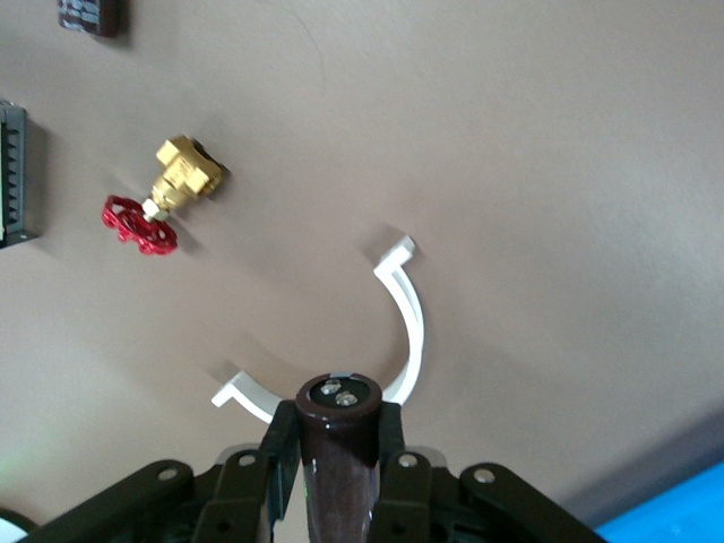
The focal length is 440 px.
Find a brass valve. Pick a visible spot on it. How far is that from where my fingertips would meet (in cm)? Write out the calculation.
Where the fingertips would meet: pixel (338, 442), depth ≈ 16.4 cm
Brass valve: pixel (192, 174), depth ≈ 27.5 cm
Forward = object depth − fingertip depth = 27.5 − 16.4 = 11.1 cm
Right of the fingertips ≈ -9.9 cm
Down from the fingertips ≈ -12.6 cm
Distance = √(forward² + right² + down²) = √(11.1² + (-9.9)² + (-12.6)²) = 19.5 cm
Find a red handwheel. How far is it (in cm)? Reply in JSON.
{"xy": [154, 236], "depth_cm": 28.8}
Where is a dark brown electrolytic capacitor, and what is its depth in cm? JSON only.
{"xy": [96, 17], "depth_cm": 25.1}
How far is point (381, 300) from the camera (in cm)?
30.8
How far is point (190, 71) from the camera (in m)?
0.28
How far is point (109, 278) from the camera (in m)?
0.34
